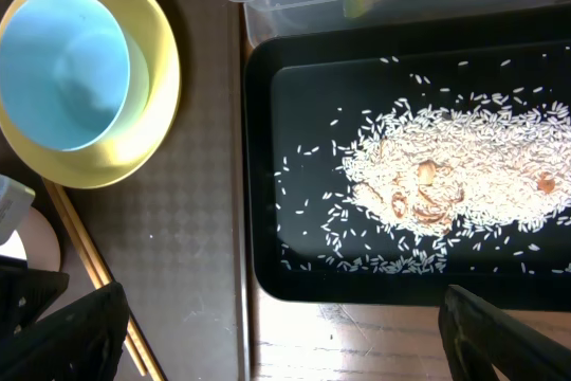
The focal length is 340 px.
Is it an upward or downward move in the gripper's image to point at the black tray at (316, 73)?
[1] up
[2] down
1
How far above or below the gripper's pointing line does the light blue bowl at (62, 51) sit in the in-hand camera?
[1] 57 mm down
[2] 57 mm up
2
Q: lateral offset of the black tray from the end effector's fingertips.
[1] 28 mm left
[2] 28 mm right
2
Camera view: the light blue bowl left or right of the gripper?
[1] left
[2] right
1
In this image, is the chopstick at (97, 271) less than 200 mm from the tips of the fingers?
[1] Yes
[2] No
2
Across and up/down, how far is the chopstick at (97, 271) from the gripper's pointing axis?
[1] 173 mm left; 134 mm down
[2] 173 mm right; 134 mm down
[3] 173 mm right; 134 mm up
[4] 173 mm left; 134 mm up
1
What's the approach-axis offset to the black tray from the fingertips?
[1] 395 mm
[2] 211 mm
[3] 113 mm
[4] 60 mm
2
